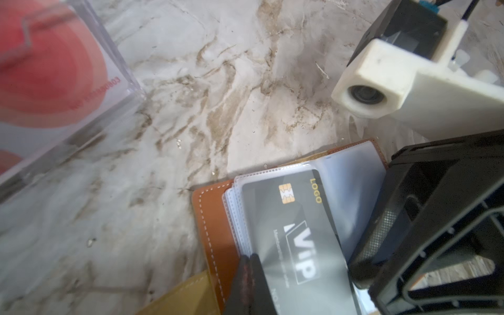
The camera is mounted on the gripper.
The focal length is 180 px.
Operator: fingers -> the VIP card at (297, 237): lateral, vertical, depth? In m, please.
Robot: 0.030 m right / 0.006 m up / 0.014 m forward.
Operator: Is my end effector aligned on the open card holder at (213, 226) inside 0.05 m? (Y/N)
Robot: Y.
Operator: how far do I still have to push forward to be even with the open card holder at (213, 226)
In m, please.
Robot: 0.013 m.
